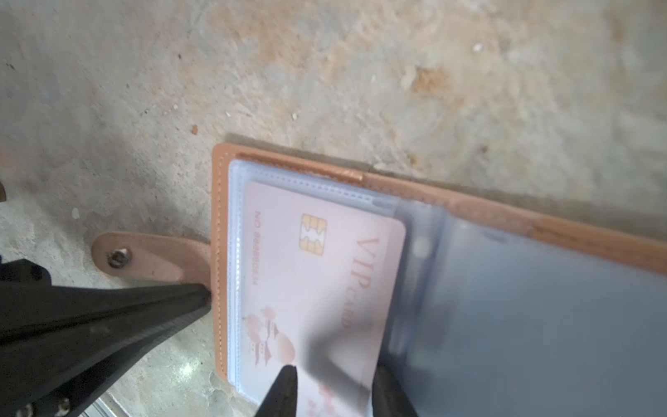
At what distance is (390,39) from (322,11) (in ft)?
0.07

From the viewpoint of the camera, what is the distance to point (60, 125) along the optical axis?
0.504 ft

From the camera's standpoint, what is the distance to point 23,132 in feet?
0.57

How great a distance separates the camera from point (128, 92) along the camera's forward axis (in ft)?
0.41

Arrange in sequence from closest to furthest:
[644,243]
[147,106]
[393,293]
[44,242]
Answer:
[644,243], [393,293], [147,106], [44,242]

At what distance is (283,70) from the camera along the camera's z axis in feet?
0.30

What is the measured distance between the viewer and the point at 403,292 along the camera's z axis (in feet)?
0.28

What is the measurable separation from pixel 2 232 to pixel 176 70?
9.55 inches

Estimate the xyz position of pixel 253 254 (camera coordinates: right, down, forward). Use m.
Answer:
(-0.031, 0.017, 0.108)

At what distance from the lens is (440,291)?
0.264 feet

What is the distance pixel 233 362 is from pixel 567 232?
0.13 meters

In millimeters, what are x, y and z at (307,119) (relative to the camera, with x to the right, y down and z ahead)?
(-8, -27, 91)

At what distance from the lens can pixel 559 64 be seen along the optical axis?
63mm

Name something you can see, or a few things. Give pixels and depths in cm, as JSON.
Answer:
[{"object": "pale pink credit card", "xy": [320, 282], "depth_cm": 9.7}, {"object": "lifted sleeve", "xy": [550, 332], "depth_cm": 7.1}]

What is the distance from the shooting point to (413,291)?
84 millimetres

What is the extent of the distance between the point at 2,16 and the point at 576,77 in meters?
0.26

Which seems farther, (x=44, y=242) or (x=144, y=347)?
(x=44, y=242)

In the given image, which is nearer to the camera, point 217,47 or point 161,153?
point 217,47
